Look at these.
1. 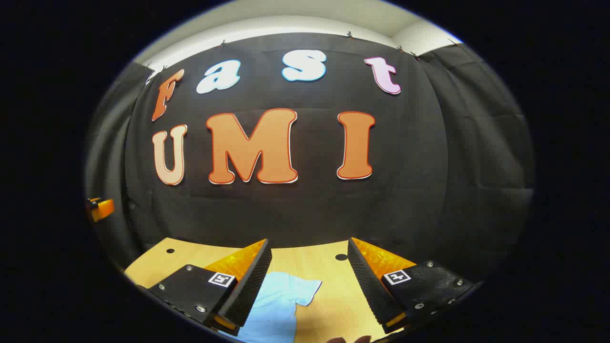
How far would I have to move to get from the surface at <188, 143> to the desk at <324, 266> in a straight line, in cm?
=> Straight line: 79.2 cm.
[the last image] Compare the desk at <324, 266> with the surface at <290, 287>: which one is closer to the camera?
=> Going with the surface at <290, 287>.
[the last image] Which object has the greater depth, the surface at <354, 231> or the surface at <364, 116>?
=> Probably the surface at <354, 231>.
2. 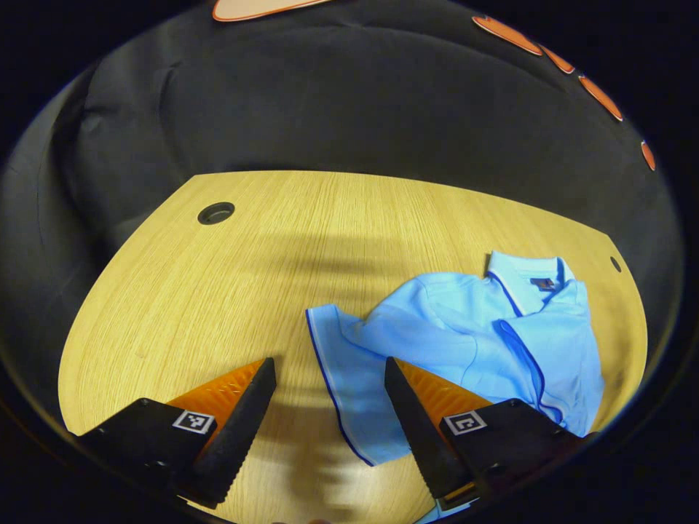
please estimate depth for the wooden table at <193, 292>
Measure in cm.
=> That's 20.6 cm.
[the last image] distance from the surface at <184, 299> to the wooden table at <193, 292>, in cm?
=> About 1.3 cm.
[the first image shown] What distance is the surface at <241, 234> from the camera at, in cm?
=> Its depth is about 59.1 cm.
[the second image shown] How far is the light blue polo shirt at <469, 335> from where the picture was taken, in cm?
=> Maybe 17.2 cm.
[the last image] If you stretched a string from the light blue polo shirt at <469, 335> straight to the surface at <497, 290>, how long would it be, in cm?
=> Straight line: 8.1 cm.
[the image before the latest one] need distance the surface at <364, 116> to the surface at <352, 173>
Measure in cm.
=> Roughly 29.0 cm.
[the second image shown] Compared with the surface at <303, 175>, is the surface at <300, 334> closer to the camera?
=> yes
